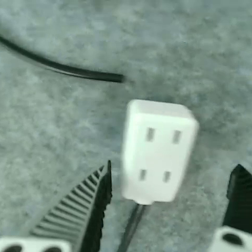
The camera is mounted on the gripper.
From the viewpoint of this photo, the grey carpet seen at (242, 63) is 122 millimetres away.
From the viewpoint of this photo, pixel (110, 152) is 131 millimetres away.
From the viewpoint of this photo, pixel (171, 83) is 122 millimetres away.
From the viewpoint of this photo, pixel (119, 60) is 118 millimetres away.
